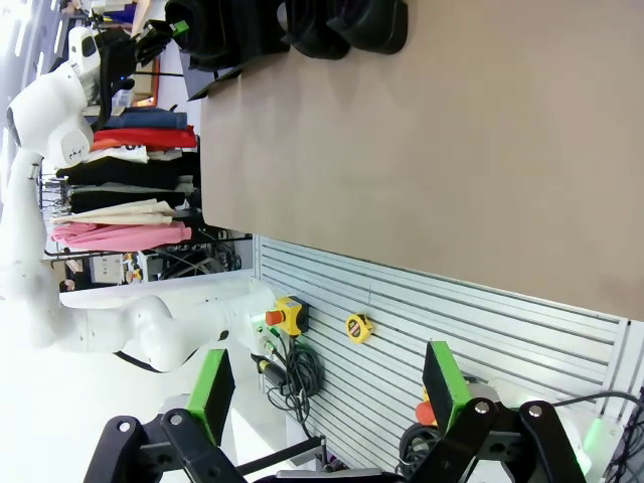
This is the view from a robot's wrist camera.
In this picture, how far from the camera is the point at [35, 425]?
A. 465 mm
B. 910 mm
C. 1780 mm
D. 238 mm
Answer: B.
what depth is the point at [346, 294] at
A. 2414 mm
B. 4185 mm
C. 1392 mm
D. 803 mm
Answer: D.
Quick one: depth of the point at [607, 422]?
A. 349 mm
B. 611 mm
Answer: A.
What distance is the point at [243, 162] from the camera at?
A. 2024 mm
B. 3153 mm
C. 1299 mm
D. 834 mm
Answer: D.
